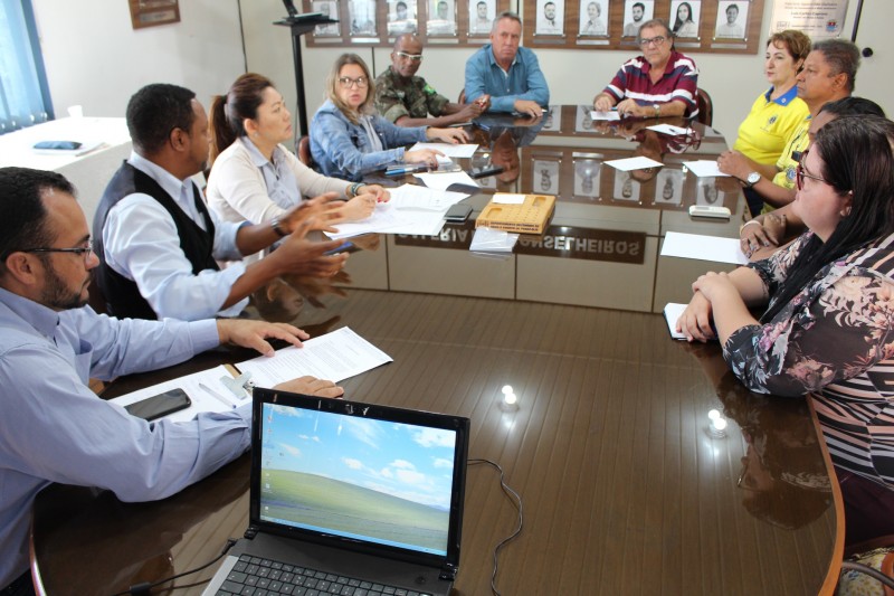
I need the width of the laptop near column 349, row 500.
A: 0.3 feet B: 0.5 feet C: 1.1 feet
C
I want to know how far the document on table near column 317, row 359 is from the camera.
A: 27.0 feet B: 6.9 feet C: 3.5 feet D: 13.6 feet
B
What is the depth value of the wood paneled desk near column 559, row 459?
A: 18.7 feet B: 5.9 feet C: 10.5 feet D: 3.3 feet
B
